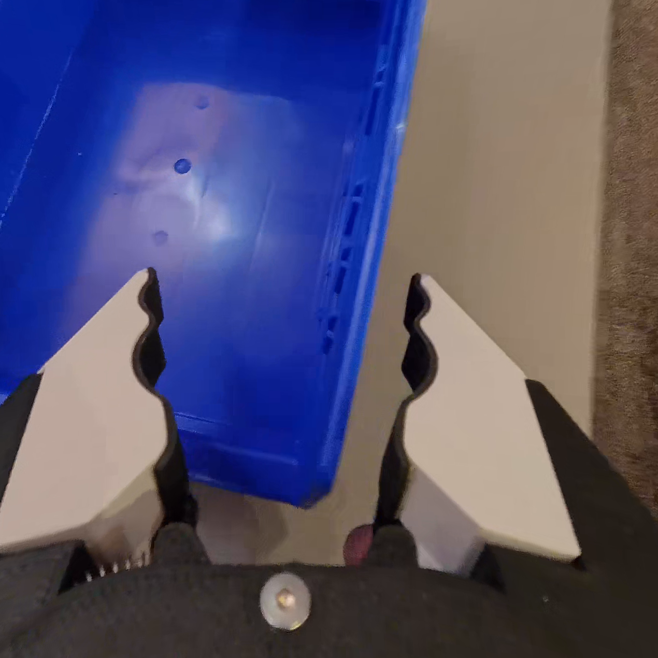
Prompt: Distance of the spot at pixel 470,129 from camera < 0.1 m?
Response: No

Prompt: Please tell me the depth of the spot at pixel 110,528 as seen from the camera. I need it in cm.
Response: About 6.0 cm

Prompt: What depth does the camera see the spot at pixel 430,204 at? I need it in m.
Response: About 0.224 m

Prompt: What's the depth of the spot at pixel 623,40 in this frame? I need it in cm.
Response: About 115.9 cm

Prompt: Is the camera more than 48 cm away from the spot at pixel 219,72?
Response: No

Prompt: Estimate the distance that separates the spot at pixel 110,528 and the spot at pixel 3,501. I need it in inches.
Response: About 0.7 in

